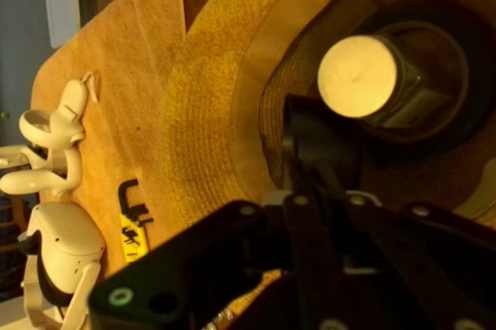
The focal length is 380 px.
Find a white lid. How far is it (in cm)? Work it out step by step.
Pixel: (359, 66)
Edges: (357, 36), (357, 117)
Size in the image = 117 − 36 = 81 px
True size ≈ 4.2 cm
Distance from the camera = focal length × true size ÷ size in the image = 380 × 4.2 ÷ 81 = 19.7 cm
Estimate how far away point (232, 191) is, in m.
0.277
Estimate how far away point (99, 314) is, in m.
0.078
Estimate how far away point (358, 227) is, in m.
0.110
